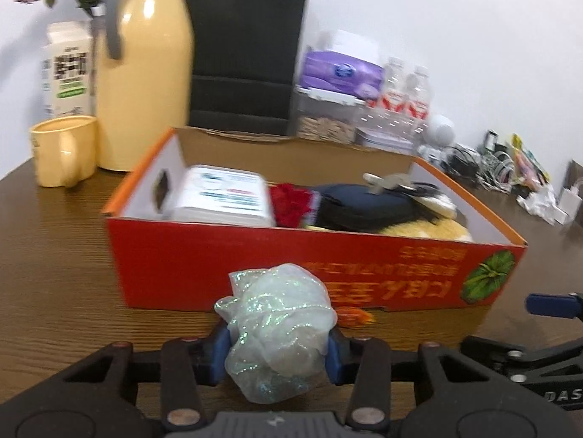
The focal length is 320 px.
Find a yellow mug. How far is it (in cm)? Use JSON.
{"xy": [64, 151], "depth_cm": 28.5}
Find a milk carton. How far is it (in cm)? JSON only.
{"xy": [68, 75], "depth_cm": 35.9}
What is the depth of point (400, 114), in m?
0.59
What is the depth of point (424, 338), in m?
0.21
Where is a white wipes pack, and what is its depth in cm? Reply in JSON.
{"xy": [222, 195], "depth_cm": 19.6}
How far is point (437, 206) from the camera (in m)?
0.24
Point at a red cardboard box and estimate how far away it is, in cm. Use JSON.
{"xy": [184, 267], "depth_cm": 17.8}
